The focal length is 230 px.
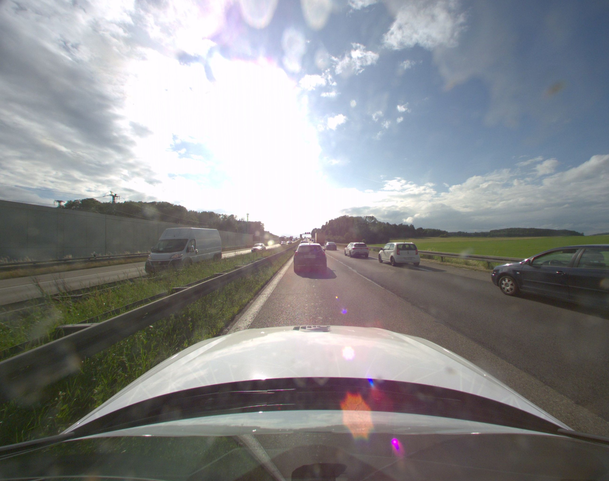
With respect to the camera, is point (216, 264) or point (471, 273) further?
point (471, 273)

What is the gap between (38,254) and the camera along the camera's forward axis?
69.6ft

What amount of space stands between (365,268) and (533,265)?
7.46 metres

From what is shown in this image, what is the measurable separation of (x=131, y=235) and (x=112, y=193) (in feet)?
109

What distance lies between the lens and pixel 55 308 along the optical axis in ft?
12.1

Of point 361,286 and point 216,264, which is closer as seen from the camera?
point 361,286

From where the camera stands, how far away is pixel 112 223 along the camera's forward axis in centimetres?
2948

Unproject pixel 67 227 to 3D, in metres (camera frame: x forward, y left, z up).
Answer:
(23.90, 25.28, 1.23)

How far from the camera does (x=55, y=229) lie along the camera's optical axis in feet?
74.5

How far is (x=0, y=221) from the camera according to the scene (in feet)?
61.1

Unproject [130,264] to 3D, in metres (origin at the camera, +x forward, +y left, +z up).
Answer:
(23.20, 18.14, -2.51)

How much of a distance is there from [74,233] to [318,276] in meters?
29.5

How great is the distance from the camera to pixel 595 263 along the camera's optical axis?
15.6 ft

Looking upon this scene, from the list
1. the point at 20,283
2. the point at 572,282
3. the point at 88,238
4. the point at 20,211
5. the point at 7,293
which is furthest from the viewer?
the point at 88,238

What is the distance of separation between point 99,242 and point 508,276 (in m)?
37.3

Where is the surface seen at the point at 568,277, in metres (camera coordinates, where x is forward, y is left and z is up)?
(4.93, -5.62, -0.82)

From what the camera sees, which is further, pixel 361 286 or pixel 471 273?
pixel 471 273

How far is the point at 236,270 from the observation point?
809cm

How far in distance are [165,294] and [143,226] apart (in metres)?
38.6

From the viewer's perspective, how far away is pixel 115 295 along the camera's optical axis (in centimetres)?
459

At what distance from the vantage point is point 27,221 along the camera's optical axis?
20.5 m

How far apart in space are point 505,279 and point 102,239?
37548 millimetres

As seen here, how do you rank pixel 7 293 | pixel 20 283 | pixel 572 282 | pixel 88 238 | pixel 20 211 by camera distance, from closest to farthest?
pixel 572 282, pixel 7 293, pixel 20 283, pixel 20 211, pixel 88 238
